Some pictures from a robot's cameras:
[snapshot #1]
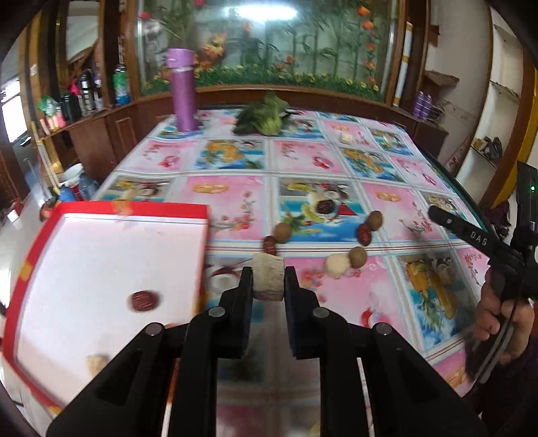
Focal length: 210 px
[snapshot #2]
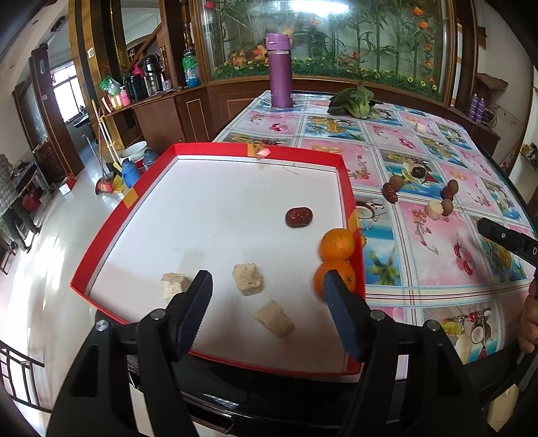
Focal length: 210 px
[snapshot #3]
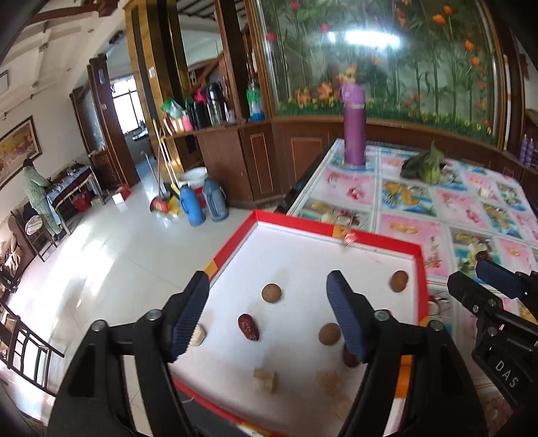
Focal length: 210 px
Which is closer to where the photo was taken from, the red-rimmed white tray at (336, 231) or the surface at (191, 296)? surface at (191, 296)
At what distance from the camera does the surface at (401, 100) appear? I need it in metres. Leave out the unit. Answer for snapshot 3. 0.970
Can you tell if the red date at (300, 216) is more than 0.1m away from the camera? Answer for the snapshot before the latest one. Yes
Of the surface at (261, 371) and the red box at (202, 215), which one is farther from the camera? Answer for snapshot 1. red box at (202, 215)
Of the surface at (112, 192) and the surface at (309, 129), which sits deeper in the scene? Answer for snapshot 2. surface at (112, 192)
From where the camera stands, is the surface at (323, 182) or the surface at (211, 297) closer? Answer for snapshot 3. surface at (211, 297)
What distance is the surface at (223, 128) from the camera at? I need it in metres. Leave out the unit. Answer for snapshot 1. 0.476
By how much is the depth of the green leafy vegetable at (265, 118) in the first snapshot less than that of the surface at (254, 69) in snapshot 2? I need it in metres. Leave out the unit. 0.714
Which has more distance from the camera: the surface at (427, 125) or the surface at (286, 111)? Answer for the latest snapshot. surface at (286, 111)
